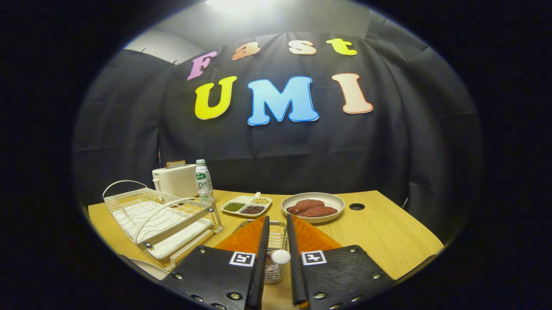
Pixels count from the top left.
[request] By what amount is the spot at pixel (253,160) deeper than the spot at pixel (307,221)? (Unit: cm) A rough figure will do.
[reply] I'd say 36 centimetres.
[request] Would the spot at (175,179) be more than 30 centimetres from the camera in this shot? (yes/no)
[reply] Yes
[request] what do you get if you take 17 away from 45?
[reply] 45 minus 17 is 28.
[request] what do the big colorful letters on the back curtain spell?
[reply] they spell "fast umi".
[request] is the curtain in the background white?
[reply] no, it's black
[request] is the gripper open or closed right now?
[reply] it's open
